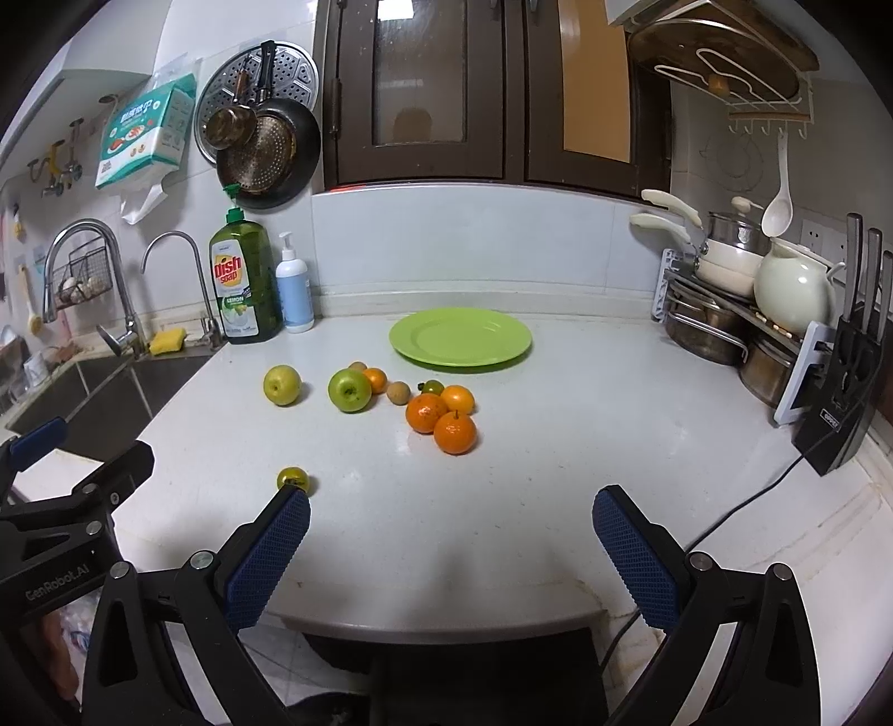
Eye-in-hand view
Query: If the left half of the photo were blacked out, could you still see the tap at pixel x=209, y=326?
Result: No
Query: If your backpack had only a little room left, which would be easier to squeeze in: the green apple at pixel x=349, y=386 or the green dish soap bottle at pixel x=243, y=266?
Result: The green apple
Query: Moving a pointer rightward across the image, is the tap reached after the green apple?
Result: No
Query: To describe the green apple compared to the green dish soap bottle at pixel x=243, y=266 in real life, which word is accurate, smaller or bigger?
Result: Smaller
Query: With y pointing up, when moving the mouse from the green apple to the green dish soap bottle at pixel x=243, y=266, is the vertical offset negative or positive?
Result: Positive
